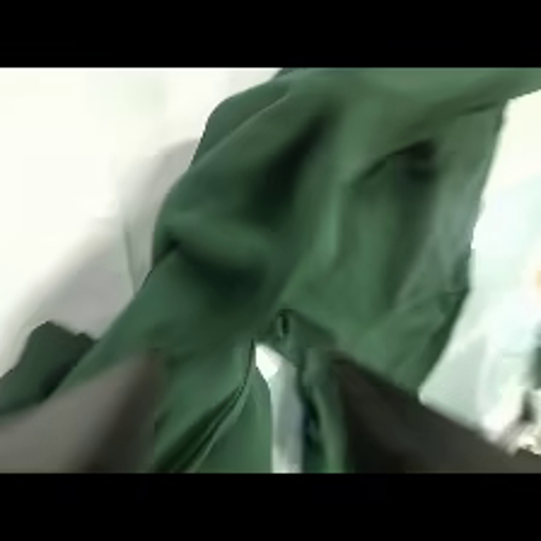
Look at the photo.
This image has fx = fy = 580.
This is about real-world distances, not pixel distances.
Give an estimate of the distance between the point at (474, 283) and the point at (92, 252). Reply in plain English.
41.6 cm
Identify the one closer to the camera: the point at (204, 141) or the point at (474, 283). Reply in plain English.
The point at (204, 141) is nearer.
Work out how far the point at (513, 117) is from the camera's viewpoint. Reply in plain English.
Its depth is about 54.8 cm.
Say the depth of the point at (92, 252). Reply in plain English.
Maybe 26.9 cm.
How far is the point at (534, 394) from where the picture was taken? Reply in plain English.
That's 74.0 cm.
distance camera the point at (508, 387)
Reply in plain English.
Roughly 68.9 cm.
